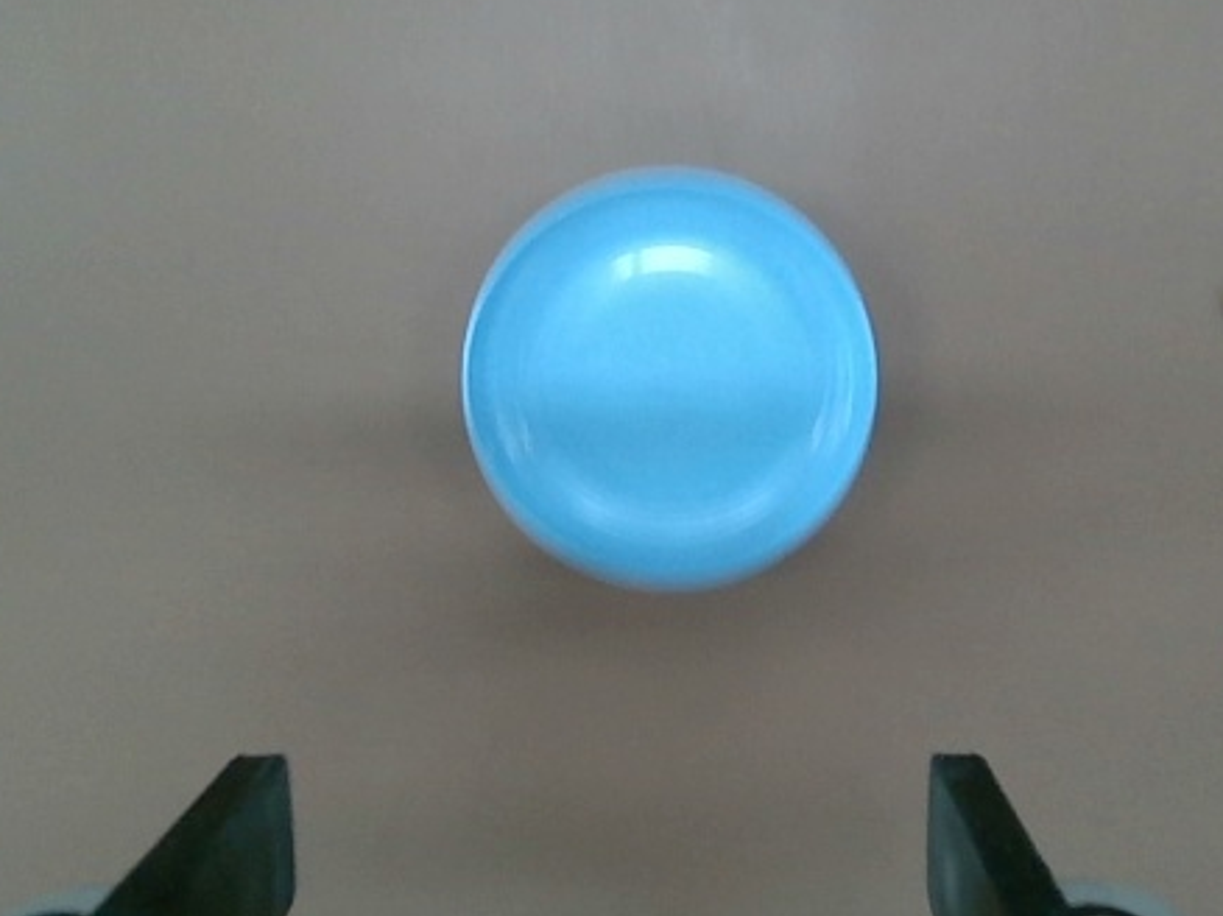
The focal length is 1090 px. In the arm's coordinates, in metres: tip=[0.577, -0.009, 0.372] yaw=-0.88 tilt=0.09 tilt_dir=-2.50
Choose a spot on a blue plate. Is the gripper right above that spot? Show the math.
Blue plate: at (668, 356)
Spot straight below the gripper: (664, 360)
Gap right in the picture ≈ 0.003 m
Gap up in the picture ≈ 0.002 m
Picture right, in the arm's axes = (cos(yaw), sin(yaw)) = (cos(-0.88), sin(-0.88)) = (0.637, -0.771)
Picture up, in the arm's axes = (-sin(yaw), cos(yaw)) = (0.771, 0.637)
Move = gap right × picture right + gap up × picture up = 0.003 × (0.637, -0.771) + 0.002 × (0.771, 0.637) = (0.003, -0.001) m
New position = tip + move = (0.577, -0.009) + (0.003, -0.001) = (0.580, -0.010) m
Length of the move = √(0.003² + (-0.001)²) = 0.003 m
Lined up (within 0.02 m)? 0.003 < 0.02, so yes
